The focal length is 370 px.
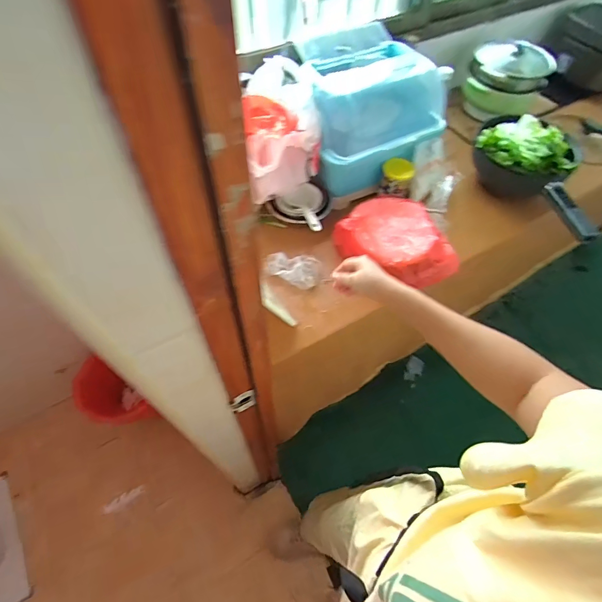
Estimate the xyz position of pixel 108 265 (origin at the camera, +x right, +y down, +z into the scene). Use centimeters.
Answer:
(-12.1, -2.2, 23.3)

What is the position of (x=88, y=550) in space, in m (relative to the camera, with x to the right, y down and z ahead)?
(-0.726, 0.849, 1.268)

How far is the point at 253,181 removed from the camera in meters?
0.89

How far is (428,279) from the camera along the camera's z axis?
0.92m

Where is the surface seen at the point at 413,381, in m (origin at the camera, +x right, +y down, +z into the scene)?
(0.480, 0.345, 1.590)

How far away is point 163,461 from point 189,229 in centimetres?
140.6

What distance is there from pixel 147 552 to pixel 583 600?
58.38 inches

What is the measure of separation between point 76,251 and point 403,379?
1.56m

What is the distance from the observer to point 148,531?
1.31 m

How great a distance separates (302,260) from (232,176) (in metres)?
0.70

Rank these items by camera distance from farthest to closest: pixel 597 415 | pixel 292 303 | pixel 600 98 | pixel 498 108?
pixel 600 98 > pixel 498 108 > pixel 292 303 > pixel 597 415

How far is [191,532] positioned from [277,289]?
1.01 m

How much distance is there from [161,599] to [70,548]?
0.36m

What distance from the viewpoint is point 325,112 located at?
892 mm

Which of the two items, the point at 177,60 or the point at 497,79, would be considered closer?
the point at 177,60

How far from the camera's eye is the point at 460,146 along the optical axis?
1146 millimetres

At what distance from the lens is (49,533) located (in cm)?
126.8

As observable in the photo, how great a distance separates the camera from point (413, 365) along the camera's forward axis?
1.57 metres

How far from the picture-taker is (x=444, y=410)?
153.7cm

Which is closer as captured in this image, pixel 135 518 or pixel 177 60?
pixel 177 60

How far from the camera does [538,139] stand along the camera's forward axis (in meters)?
0.97

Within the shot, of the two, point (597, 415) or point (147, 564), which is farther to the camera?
point (147, 564)

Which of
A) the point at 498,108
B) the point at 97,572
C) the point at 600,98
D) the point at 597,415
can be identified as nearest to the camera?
the point at 597,415
